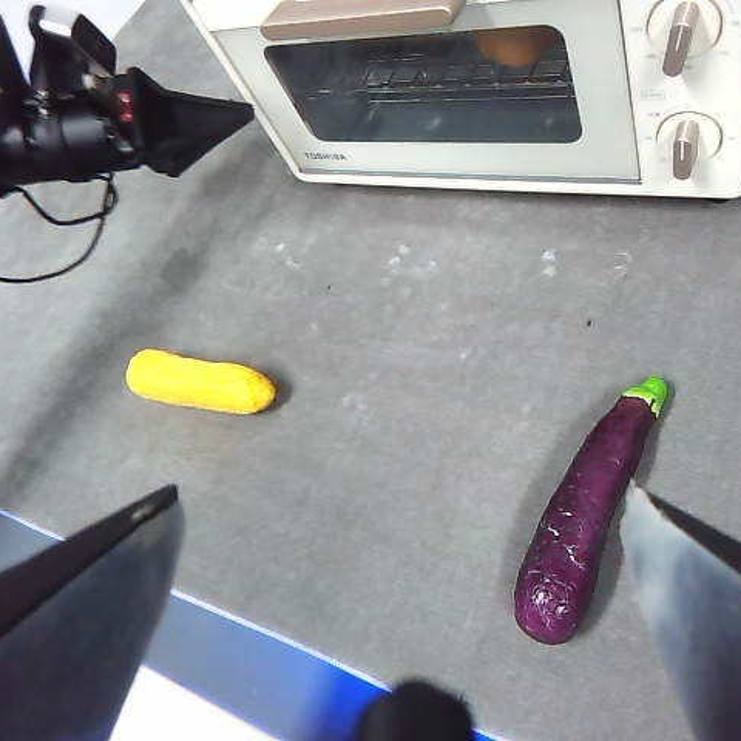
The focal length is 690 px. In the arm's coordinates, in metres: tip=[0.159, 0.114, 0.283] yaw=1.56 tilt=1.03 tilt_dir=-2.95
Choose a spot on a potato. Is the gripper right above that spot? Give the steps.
Potato: pixel (516, 47)
Going straight down, the gripper lands at: (569, 737)
Gap right in the picture ≈ 0.031 m (measured parallel to the ground, though from here the point appears left of the landing spot)
Gap up in the picture ≈ 0.344 m
Picture right, in the arm's axes = (cos(yaw), sin(yaw)) = (cos(1.56), sin(1.56)) = (0.011, 1.000)
Picture up, in the arm's axes = (-sin(yaw), cos(yaw)) = (-1.000, 0.011)
Move = gap right × picture right + gap up × picture up = 0.031 × (0.011, 1.000) + 0.344 × (-1.000, 0.011) = (-0.344, 0.035) m
Target = tip + move = (0.159, 0.114) + (-0.344, 0.035) = (-0.185, 0.149) m
Distance to move = √((-0.344)² + 0.035²) = 0.346 m
Lined up (within 0.02 m)? 0.346 ≥ 0.02, so no
